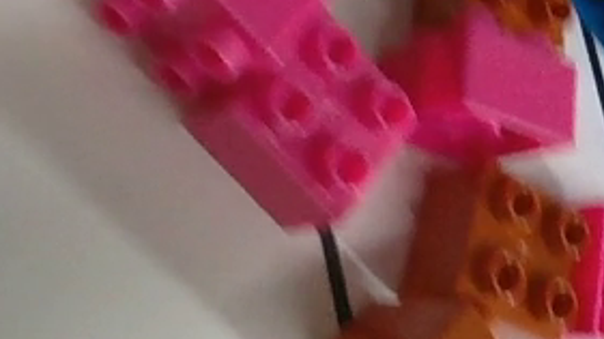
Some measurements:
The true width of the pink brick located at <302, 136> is 0.036 meters.
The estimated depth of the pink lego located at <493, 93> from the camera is 0.170 meters.
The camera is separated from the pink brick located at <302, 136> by 0.159 meters.
